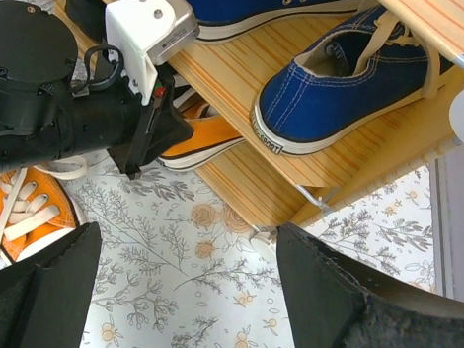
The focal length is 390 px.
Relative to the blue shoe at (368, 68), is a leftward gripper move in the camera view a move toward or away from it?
away from
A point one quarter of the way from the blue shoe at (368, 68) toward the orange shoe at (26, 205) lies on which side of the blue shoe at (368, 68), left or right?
left
